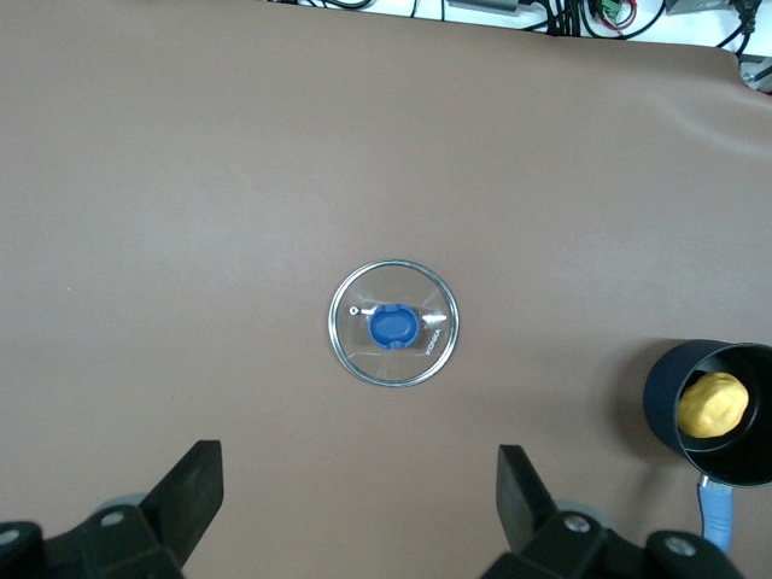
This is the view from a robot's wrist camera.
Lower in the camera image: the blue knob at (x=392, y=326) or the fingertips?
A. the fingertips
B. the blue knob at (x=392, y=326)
A.
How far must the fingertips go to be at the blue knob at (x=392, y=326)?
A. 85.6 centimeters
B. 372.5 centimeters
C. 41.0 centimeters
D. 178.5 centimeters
C.
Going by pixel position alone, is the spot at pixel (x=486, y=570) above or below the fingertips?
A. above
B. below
B.
